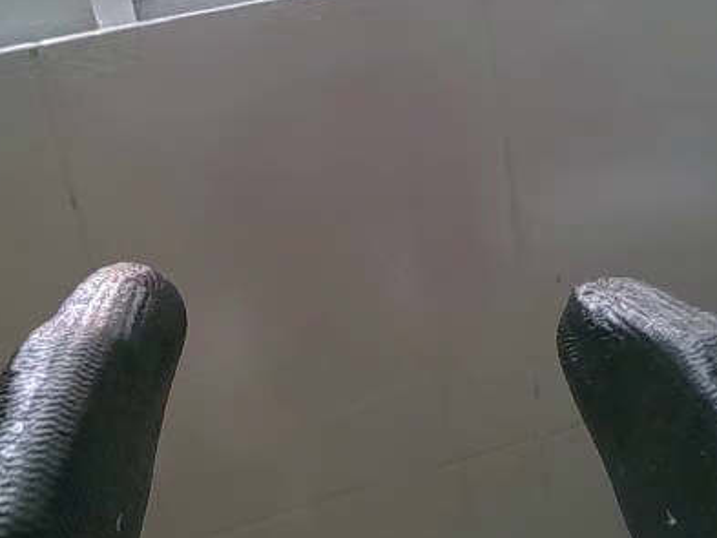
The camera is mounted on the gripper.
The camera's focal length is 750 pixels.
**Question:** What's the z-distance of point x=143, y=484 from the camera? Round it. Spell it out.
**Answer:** three inches

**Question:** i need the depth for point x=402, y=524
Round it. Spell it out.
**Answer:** fifteen inches

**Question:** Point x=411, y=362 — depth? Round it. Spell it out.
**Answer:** fourteen inches

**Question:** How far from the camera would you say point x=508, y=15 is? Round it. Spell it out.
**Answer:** thirteen inches

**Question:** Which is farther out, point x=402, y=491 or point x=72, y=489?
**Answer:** point x=402, y=491

